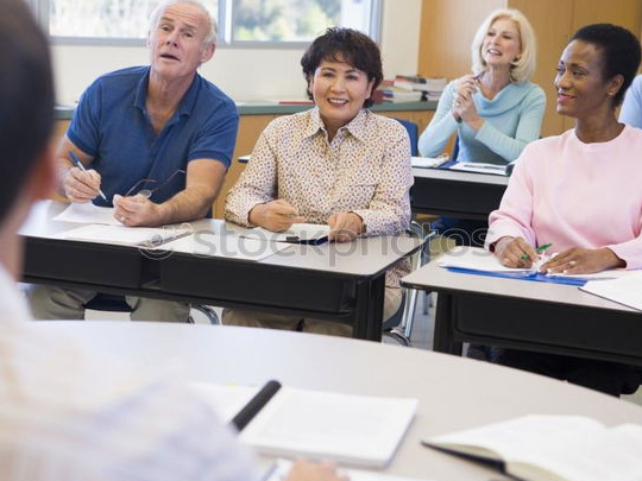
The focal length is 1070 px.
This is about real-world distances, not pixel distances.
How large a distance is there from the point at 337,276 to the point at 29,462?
1.90m

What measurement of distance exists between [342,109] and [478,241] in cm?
133

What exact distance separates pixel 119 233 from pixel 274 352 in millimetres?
1166

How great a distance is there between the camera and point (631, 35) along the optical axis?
3.10 metres

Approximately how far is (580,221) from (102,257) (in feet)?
4.27

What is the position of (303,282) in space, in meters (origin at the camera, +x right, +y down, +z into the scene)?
(-0.04, 0.10, 2.68)

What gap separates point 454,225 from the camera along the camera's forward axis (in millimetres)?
4435

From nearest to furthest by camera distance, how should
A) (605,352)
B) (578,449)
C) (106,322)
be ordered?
(578,449) → (106,322) → (605,352)

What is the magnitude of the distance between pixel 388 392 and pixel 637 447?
0.41m

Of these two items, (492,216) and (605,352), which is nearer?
(605,352)

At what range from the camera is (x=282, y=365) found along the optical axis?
5.83 ft

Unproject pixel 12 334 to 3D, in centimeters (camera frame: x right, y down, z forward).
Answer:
(-21, 6, 71)

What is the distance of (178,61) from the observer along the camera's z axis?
10.8 feet

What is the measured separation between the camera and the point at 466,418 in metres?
1.58

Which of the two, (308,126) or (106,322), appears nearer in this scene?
(106,322)

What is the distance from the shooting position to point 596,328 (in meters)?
2.42

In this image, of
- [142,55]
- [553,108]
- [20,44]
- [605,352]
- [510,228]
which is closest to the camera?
[20,44]

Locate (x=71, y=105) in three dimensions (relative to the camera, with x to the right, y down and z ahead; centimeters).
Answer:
(-121, -66, 518)

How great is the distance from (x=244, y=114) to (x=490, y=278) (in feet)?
11.5

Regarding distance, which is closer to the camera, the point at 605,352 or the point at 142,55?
the point at 605,352

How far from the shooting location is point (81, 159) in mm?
3368

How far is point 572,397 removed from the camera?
1683 millimetres

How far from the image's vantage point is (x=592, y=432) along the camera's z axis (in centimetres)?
145
